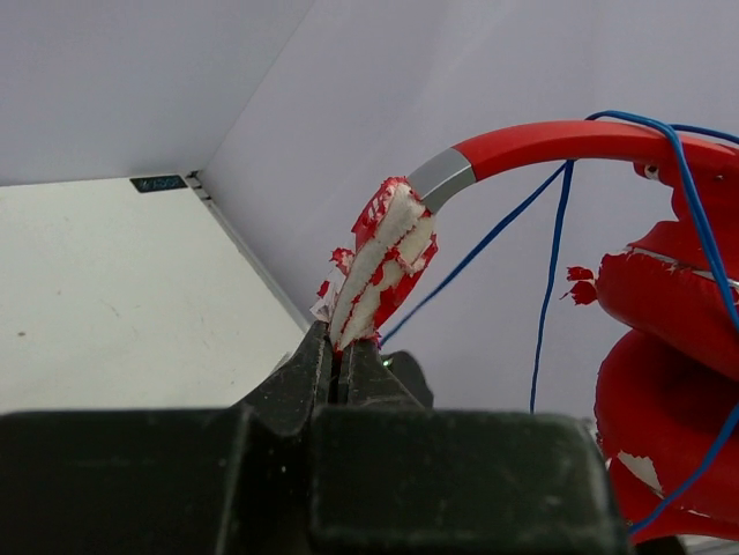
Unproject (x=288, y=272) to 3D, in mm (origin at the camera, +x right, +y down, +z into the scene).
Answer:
(-145, -19, 904)

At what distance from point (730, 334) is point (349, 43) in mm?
739

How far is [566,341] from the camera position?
27.61 inches

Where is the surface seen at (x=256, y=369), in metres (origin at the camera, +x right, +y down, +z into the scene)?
(-0.164, 0.138, 0.717)

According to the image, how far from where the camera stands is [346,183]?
79.9cm

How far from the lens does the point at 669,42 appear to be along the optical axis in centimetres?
55.3

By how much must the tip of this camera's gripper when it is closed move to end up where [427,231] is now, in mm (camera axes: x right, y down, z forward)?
(22, -29, -37)

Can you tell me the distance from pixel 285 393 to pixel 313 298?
2.658ft

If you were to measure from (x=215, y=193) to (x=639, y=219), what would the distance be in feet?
2.488

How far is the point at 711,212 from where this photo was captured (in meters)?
0.127

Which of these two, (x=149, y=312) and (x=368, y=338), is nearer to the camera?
(x=368, y=338)

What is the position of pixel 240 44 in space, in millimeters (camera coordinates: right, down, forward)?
(-188, -371, 705)

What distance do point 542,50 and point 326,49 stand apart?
34.1 centimetres

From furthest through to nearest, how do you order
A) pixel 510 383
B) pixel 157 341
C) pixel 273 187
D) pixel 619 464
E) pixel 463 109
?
pixel 273 187 > pixel 510 383 > pixel 463 109 > pixel 157 341 > pixel 619 464

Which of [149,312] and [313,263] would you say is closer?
[149,312]

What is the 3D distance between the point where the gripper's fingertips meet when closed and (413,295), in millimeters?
657

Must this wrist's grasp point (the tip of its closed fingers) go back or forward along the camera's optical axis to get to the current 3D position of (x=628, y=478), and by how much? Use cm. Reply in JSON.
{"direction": "forward", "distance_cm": 2.5}

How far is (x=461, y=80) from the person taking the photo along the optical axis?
673 mm

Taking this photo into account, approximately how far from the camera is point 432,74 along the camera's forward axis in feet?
2.261

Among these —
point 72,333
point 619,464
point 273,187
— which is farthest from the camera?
point 273,187

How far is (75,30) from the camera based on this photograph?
0.514m

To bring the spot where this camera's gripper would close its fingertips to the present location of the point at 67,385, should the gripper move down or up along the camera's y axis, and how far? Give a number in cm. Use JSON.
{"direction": "down", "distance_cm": 10.4}

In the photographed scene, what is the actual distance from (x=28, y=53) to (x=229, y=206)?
1.470ft

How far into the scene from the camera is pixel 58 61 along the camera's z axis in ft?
1.742

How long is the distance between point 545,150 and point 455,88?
0.637 m

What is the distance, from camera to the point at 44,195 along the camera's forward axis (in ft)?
2.126

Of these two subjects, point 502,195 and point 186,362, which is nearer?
point 186,362
